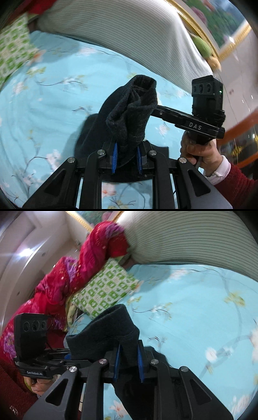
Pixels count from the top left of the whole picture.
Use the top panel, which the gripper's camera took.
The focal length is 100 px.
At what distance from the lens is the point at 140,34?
1.164 feet

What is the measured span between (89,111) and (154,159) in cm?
28.1

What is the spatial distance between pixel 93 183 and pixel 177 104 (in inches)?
25.94

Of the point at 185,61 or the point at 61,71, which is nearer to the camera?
the point at 61,71

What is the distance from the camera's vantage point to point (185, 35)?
1.272ft

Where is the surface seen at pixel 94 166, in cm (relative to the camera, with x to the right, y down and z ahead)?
(-2.4, 4.3, 6.0)

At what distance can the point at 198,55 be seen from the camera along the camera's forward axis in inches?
20.01

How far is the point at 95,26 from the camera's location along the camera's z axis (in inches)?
13.24

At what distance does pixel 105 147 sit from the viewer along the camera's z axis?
8.8cm

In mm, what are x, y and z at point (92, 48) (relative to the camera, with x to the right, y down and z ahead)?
(-166, -286, 394)

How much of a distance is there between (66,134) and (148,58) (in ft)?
1.65

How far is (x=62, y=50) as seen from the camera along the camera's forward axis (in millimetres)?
319

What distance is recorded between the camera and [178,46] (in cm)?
41.8

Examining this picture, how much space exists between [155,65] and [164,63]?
2.20 inches

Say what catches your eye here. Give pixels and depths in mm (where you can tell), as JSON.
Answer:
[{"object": "light blue floral bed sheet", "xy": [48, 99], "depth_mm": 245}, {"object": "striped grey-white bolster", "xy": [129, 32], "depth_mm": 358}, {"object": "black fleece pants", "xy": [129, 115]}]

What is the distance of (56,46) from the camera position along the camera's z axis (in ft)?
1.00

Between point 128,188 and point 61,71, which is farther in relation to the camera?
point 61,71

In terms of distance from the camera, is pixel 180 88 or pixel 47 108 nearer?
pixel 47 108
